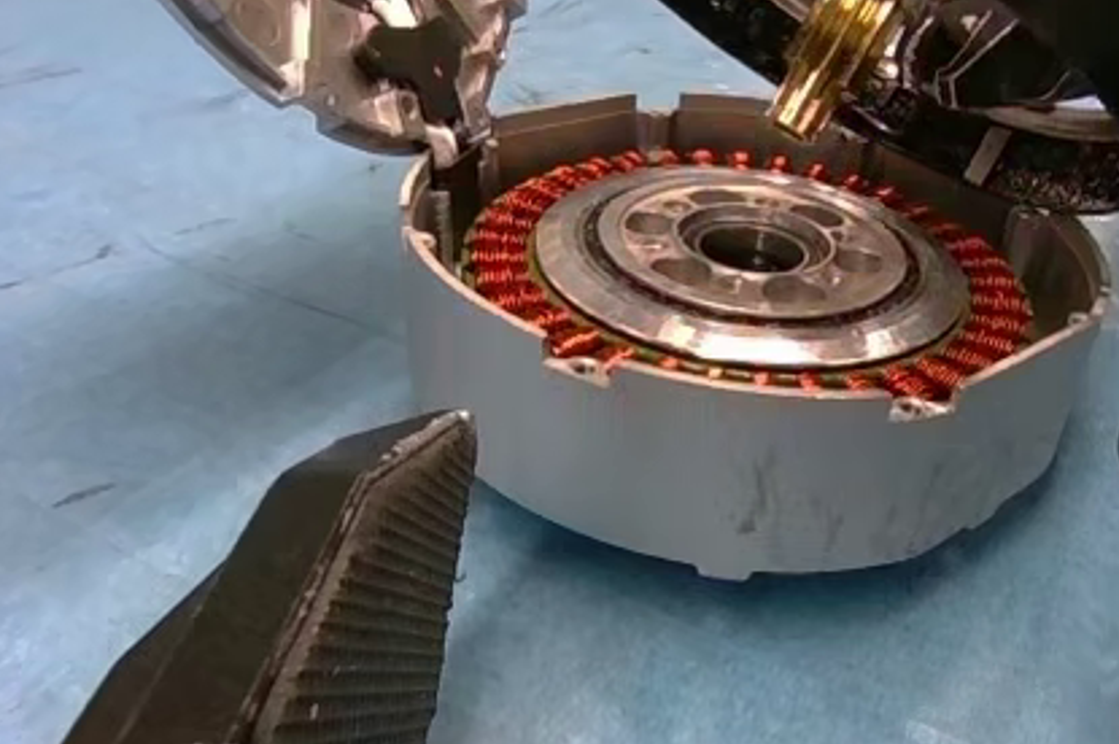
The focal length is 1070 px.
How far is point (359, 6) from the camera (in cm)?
14.8
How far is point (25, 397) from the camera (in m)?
0.14
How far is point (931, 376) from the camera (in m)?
0.13
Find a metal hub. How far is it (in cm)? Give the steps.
Pixel: (707, 262)
Edge pixels: (534, 251), (966, 284)
Apparent size = √((966 − 534)² + (284 − 251)²) = 433 px
Actual size ≈ 6.0 cm
Distance = focal length × actual size / apparent size = 1070 × 6.0 / 433 = 14.8 cm
